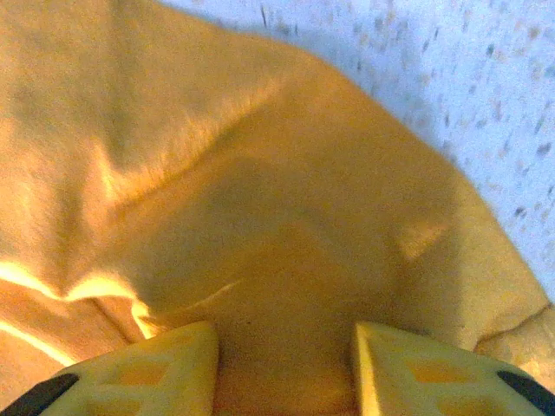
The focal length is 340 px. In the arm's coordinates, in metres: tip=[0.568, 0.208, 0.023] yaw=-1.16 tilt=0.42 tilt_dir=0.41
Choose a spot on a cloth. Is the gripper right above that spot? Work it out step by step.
Cloth: pixel (197, 172)
Going straight down, the gripper lands at: (283, 337)
Offset right in the picture ≈ -0.023 m
Offset up in the picture ≈ 0.045 m
Picture right, in the arm's axes = (cos(yaw), sin(yaw)) = (cos(-1.16), sin(-1.16)) = (0.399, -0.917)
Picture up, in the arm's axes = (-sin(yaw), cos(yaw)) = (0.917, 0.399)
Move = offset right * picture right + offset up * picture up = -0.023 * (0.399, -0.917) + 0.045 * (0.917, 0.399) = (0.032, 0.039) m
Target = tip + move = (0.568, 0.208) + (0.032, 0.039) = (0.600, 0.247) m
Distance to move = sqrt(0.032^2 + 0.039^2) = 0.050 m
Lined up (within 0.02 m)? 0.050 >= 0.02, so no
